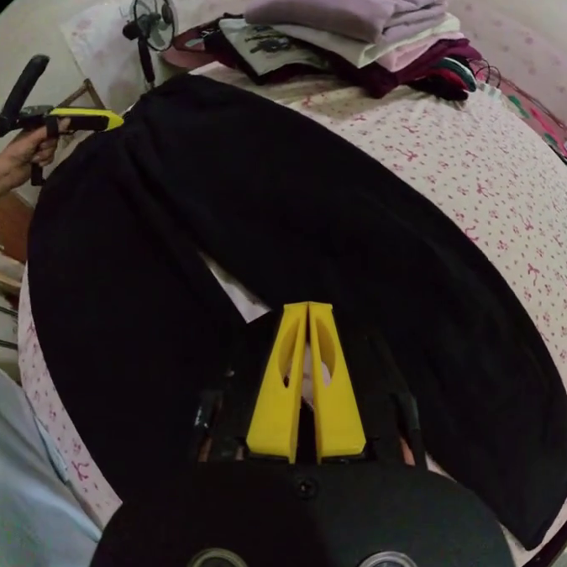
Which is further into the scene, pixel (437, 200) or pixel (490, 256)?
=> pixel (437, 200)
Which of pixel (437, 377) or pixel (328, 228) is the shorter distance from the camera?
=> pixel (437, 377)
Estimate the camera's range to pixel (104, 415). (in millimeters) No need to be exact.
=> 187
For this image, determine the depth of pixel (306, 132). (in millimeters) No need to be exact.
=> 315
camera to pixel (348, 294) distance pls
(in millimeters) No need to be exact.
=> 215
